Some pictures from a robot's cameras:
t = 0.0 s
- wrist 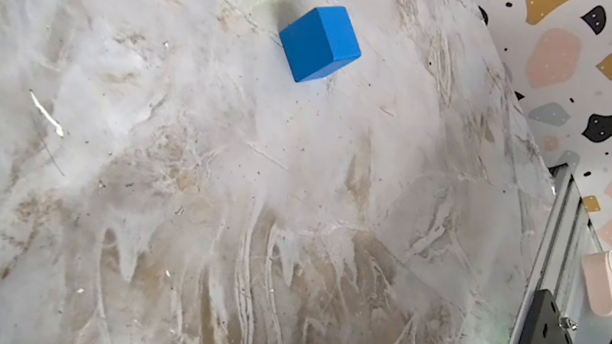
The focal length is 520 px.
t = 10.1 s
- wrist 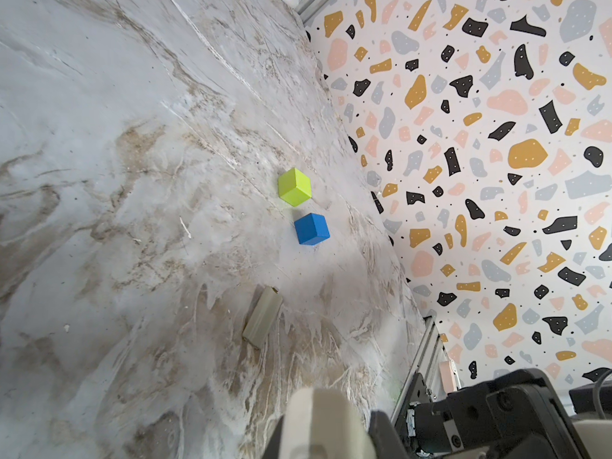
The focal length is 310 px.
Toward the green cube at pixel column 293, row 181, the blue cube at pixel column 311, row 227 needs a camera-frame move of 2.3 centimetres left, 5.4 centimetres up and 0.2 centimetres back.
